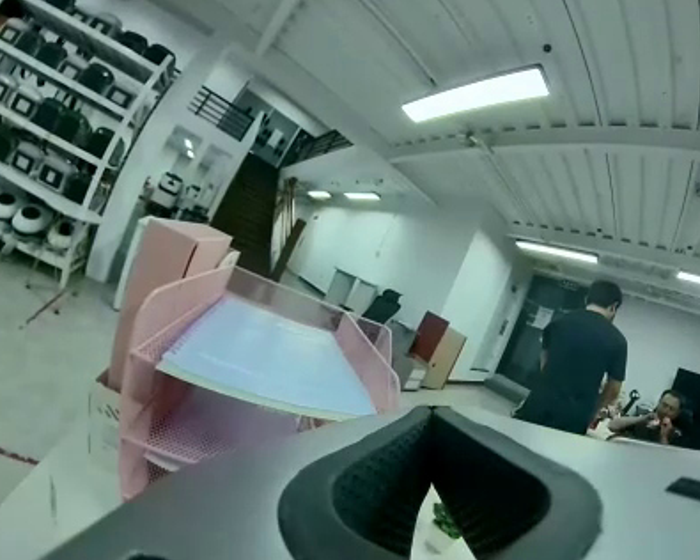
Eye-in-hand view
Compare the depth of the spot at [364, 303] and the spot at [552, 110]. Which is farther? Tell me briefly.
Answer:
The spot at [364, 303] is more distant.
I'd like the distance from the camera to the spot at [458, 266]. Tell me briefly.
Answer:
The depth is 3.42 m.
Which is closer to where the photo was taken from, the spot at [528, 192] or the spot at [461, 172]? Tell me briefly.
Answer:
The spot at [528, 192] is nearer.
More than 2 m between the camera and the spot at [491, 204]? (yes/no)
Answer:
yes
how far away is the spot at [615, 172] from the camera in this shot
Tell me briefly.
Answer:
The spot at [615, 172] sits about 1.48 m away.
